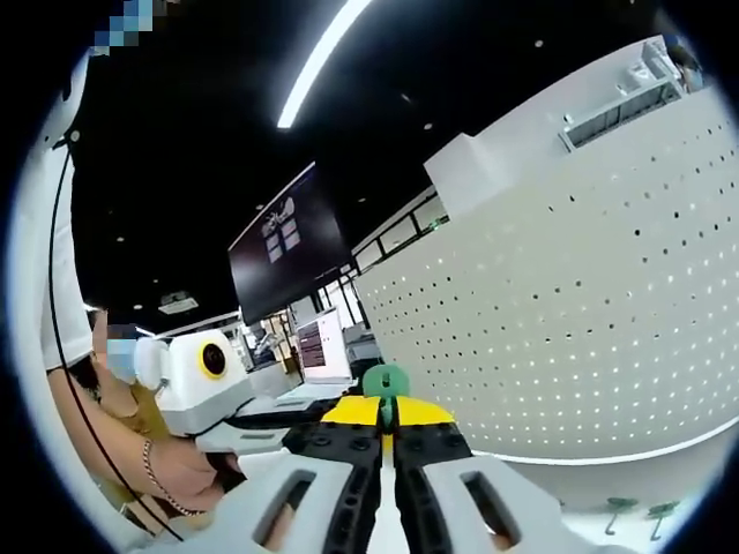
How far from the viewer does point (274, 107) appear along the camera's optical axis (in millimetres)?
1578

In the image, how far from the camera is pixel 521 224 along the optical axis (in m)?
0.22

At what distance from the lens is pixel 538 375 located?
0.23 meters

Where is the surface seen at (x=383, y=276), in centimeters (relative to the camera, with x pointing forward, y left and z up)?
(40.6, -0.1, 1.2)

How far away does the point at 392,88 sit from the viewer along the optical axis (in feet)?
5.99

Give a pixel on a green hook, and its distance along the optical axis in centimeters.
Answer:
(386, 381), 13.1 centimeters

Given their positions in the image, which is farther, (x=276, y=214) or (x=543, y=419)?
(x=276, y=214)

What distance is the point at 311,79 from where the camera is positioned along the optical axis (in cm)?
113.1

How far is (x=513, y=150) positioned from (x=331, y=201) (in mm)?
2510

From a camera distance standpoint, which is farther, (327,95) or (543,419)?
(327,95)

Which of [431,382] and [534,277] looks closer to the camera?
[534,277]

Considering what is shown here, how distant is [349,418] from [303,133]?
2664mm

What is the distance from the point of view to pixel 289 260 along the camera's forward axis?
2.352ft

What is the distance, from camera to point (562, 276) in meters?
0.19

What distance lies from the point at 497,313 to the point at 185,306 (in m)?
5.81

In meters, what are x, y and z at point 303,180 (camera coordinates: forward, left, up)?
(0.667, 0.243, 0.313)

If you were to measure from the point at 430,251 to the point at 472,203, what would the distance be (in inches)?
102.34

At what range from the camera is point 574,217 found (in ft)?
0.56
